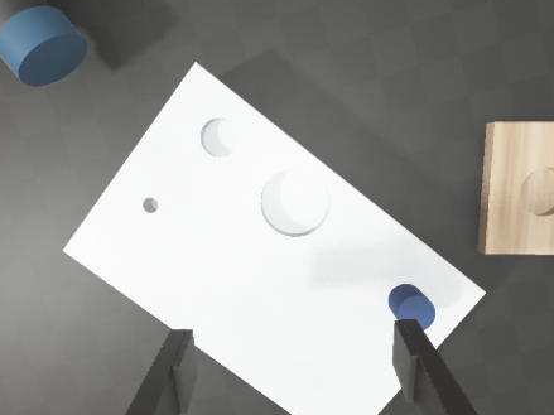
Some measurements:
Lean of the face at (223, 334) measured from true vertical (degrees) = 90
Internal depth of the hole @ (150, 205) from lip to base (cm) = 1
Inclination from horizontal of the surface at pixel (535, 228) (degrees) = 0
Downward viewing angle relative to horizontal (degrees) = 83
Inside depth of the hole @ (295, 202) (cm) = 1
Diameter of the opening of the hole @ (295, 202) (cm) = 3
